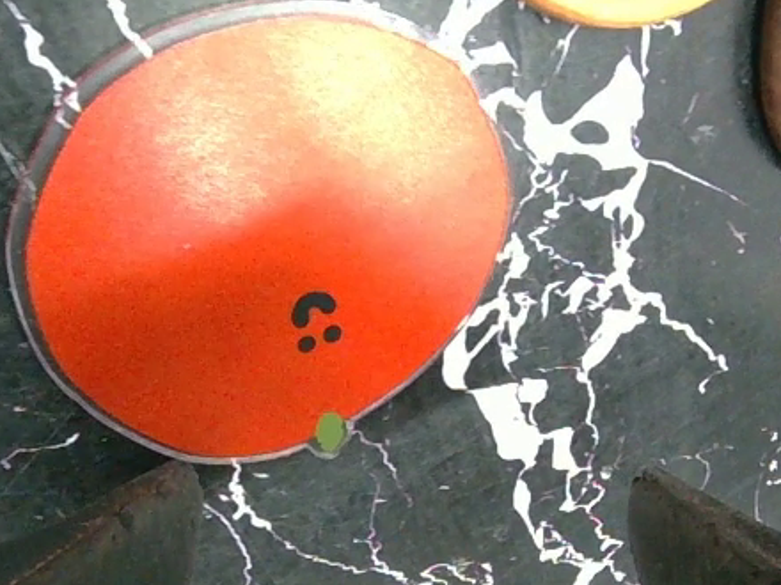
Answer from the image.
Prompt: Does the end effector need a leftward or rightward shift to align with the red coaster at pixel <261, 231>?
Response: left

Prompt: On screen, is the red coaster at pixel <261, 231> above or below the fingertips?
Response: above

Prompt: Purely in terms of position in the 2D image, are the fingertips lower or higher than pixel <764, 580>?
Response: higher

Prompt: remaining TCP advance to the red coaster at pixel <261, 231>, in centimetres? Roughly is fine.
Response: 2

